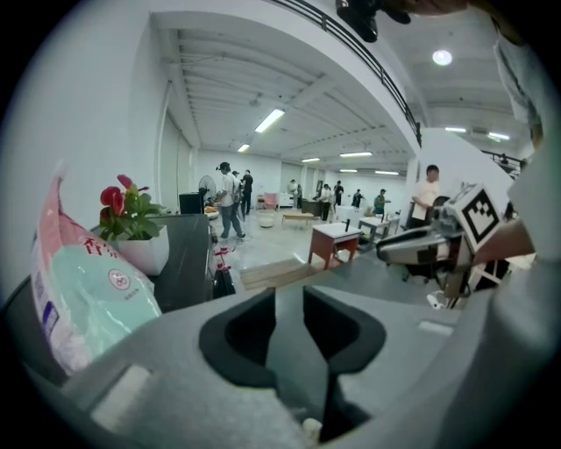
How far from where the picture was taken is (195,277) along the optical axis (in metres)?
0.17

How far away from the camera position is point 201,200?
2265 mm

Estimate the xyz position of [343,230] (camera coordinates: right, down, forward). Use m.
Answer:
(0.769, 0.105, 1.660)

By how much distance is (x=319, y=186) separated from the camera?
523.5 cm

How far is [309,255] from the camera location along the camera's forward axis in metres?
1.82

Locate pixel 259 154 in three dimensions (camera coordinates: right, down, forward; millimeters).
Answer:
(-1041, -2806, 5078)

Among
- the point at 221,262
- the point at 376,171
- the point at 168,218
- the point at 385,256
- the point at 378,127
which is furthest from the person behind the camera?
the point at 376,171

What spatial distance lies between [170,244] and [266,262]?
6.104 feet

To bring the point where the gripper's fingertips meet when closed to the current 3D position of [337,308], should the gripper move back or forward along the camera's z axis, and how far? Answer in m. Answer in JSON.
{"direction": "back", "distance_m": 0.041}

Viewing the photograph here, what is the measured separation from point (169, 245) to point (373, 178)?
21.584 ft

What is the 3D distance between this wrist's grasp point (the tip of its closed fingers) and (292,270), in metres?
1.72

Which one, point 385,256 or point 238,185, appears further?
point 238,185

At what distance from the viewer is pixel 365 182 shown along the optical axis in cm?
509.0

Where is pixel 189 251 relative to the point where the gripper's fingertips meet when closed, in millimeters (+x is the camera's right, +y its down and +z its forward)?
(-207, 7, 128)

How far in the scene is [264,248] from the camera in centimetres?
247.5

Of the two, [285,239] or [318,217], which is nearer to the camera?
[285,239]

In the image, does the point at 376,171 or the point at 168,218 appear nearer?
the point at 168,218

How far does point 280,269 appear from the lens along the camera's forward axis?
5.664 feet

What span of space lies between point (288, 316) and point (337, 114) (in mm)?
3281

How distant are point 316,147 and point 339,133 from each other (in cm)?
106.7

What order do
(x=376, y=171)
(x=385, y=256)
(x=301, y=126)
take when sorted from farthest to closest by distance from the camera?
(x=376, y=171)
(x=301, y=126)
(x=385, y=256)

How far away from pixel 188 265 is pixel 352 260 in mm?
2031

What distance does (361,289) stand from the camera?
3.915 ft

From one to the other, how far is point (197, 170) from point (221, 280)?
215.36 inches

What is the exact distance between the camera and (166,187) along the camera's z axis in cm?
197.1

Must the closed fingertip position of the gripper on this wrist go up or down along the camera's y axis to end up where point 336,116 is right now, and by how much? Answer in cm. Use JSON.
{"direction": "up", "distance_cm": 221.3}

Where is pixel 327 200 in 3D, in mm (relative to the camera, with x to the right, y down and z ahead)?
(1551, -802, 4668)
